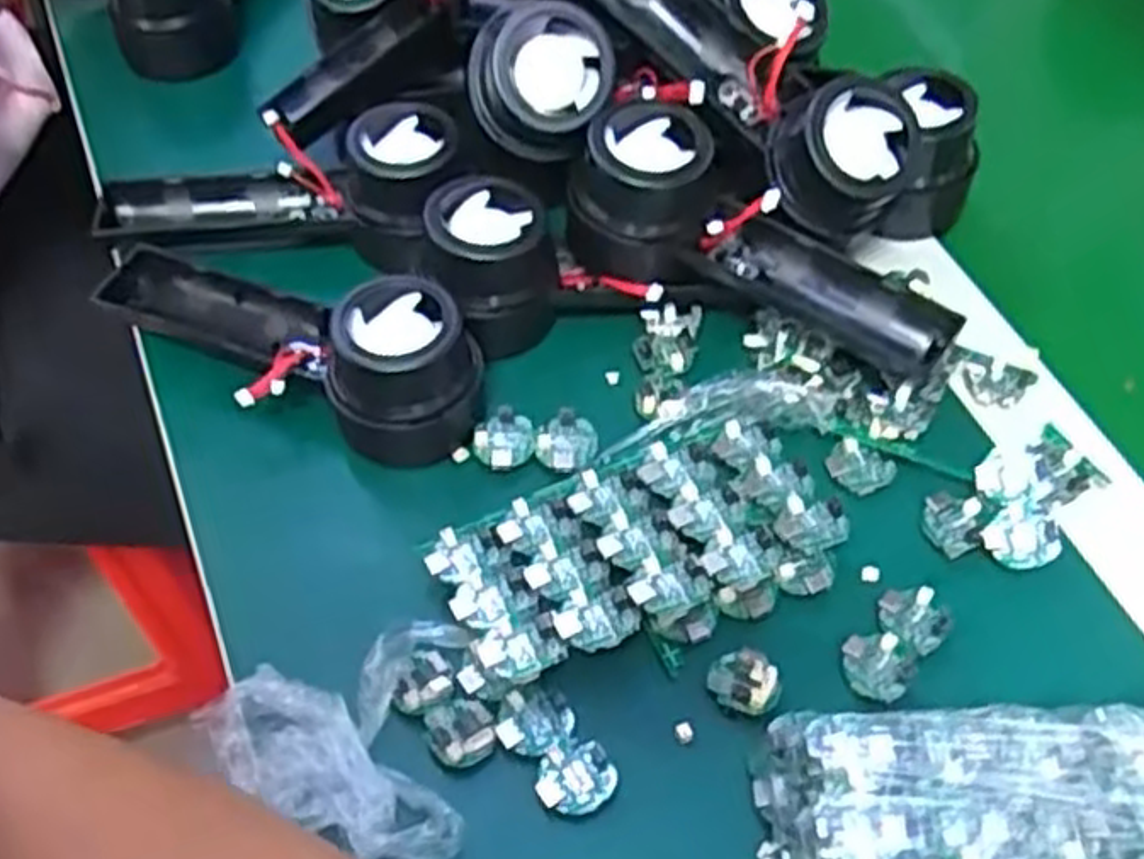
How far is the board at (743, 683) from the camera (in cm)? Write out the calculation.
Edge pixels: (705, 682), (780, 682)
True size ≈ 2.5 cm
Apparent size = 780 - 705 = 75 px
Focal length ≈ 1110 px
Distance = focal length * true size / apparent size = 1110 * 2.5 / 75 = 37.0 cm
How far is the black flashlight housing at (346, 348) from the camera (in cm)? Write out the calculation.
Edge pixels: (134, 248), (484, 413)
True size ≈ 15.2 cm
Apparent size = sqrt((484 - 134)^2 + (413 - 248)^2) = 387 px
Distance = focal length * true size / apparent size = 1110 * 15.2 / 387 = 43.6 cm
